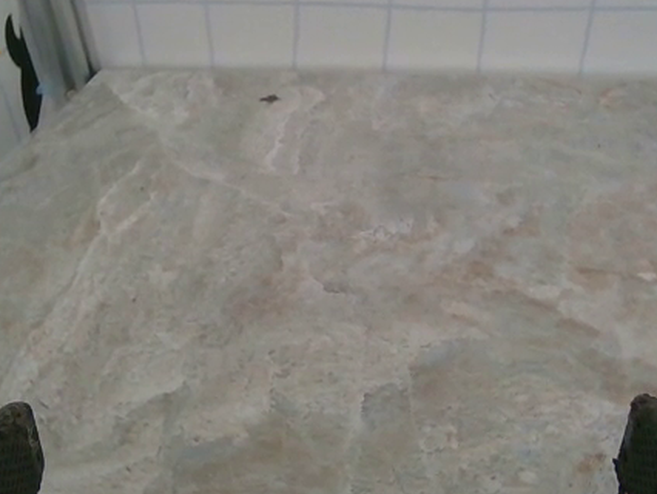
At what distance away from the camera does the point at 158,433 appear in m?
0.220

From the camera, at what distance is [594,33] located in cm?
45.6

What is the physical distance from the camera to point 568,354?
24.2 centimetres

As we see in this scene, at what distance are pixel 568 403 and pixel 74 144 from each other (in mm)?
321

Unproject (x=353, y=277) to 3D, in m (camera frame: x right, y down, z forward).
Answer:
(0.012, 0.014, 0.280)

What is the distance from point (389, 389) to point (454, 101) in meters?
0.244

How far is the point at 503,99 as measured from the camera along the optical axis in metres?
0.410

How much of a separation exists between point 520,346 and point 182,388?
0.443 feet

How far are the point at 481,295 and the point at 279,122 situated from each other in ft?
0.623

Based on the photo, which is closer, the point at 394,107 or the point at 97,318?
the point at 97,318

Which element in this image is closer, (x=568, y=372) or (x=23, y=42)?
(x=568, y=372)

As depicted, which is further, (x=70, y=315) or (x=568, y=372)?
(x=70, y=315)

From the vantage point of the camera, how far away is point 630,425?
94 mm

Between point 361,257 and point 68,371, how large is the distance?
5.41 inches

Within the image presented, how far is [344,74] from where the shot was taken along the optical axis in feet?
1.467

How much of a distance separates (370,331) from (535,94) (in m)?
0.245

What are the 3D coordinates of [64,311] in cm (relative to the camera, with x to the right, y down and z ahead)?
(-11.8, 2.8, 26.8)

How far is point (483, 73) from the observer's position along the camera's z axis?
0.441 meters

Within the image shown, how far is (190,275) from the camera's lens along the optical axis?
28.3cm

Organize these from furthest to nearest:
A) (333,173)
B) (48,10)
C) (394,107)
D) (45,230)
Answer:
(48,10)
(394,107)
(333,173)
(45,230)

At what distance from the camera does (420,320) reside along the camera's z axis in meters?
0.258

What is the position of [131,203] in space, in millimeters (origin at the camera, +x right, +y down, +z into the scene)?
(-108, -24, 330)

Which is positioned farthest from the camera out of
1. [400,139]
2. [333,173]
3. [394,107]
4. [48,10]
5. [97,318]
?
[48,10]
